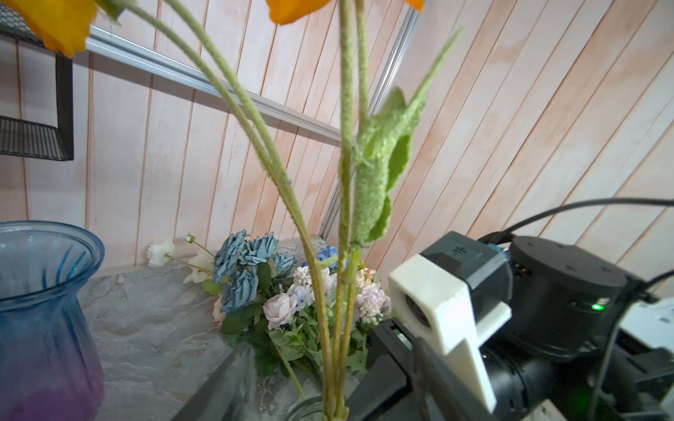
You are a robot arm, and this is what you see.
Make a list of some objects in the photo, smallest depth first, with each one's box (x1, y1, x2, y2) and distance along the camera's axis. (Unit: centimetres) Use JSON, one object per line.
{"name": "white artificial flower", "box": [263, 293, 297, 329], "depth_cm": 38.0}
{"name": "blue artificial flower", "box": [221, 266, 259, 314], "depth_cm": 39.3}
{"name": "blue artificial flower", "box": [213, 229, 246, 283], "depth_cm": 40.2}
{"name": "white artificial flower", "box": [287, 283, 314, 311], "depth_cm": 42.4}
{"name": "blue artificial flower", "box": [239, 233, 278, 265], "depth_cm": 42.9}
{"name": "white artificial flower", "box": [212, 294, 226, 329], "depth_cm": 43.9}
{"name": "white artificial flower", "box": [292, 266, 312, 286], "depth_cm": 44.6}
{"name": "blue artificial flower", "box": [273, 253, 296, 276], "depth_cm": 46.9}
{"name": "white artificial flower", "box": [146, 240, 175, 267], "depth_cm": 51.4}
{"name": "white artificial flower", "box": [183, 250, 214, 283], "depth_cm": 55.2}

